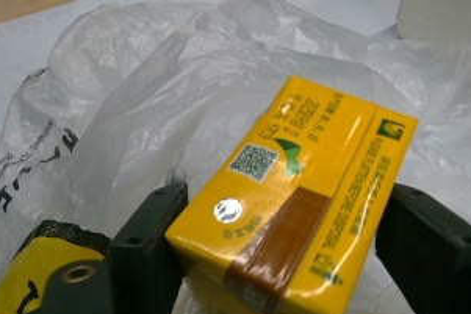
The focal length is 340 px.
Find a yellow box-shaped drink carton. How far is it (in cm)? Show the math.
Pixel: (269, 235)
Opposite edges: (203, 190), (366, 253)
Size in the image = √((366 − 203)² + (253 − 190)²) = 175 px
Real size ≈ 3.4 cm
Distance = focal length × real size ÷ size in the image = 340 × 3.4 ÷ 175 = 6.6 cm
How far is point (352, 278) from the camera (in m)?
0.060
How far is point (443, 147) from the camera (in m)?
0.223
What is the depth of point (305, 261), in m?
0.061
